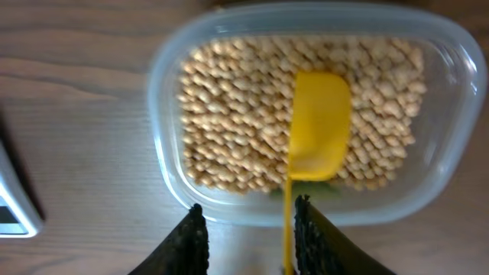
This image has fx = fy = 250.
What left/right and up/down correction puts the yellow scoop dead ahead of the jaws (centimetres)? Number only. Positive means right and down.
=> 4.0, -2.1
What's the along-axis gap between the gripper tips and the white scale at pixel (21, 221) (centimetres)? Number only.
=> 10.1
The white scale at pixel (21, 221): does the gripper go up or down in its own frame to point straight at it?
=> down
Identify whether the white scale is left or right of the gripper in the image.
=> left
